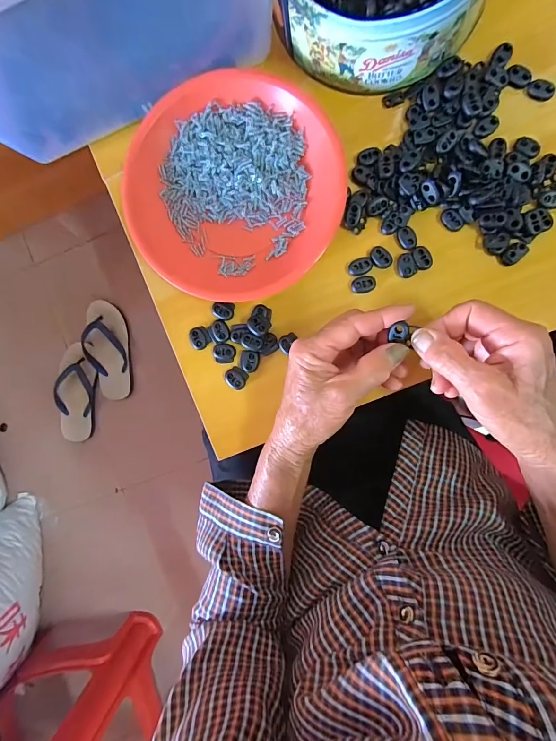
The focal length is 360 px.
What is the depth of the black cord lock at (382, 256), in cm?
32.8
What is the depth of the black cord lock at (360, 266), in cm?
33.0
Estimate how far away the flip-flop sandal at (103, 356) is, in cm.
85.7
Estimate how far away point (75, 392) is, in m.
0.856
